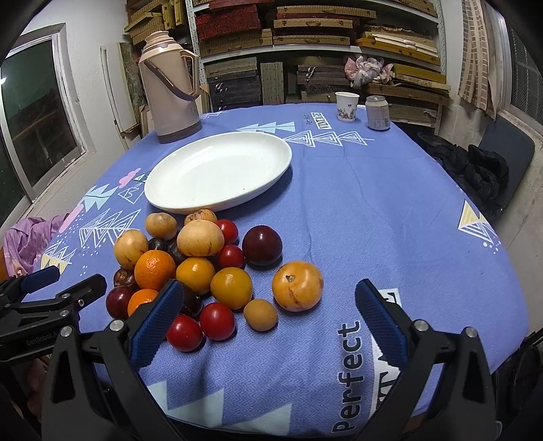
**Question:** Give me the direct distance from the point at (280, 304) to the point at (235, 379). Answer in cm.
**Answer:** 7 centimeters

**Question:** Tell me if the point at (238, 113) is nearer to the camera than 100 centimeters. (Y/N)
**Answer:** Y

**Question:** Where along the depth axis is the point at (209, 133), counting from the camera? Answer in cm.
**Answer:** 56 centimeters

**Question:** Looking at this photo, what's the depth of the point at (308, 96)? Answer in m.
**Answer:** 1.28 meters

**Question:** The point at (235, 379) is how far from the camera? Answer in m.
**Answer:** 0.13 meters

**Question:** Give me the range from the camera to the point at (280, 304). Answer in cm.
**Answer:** 16 centimeters

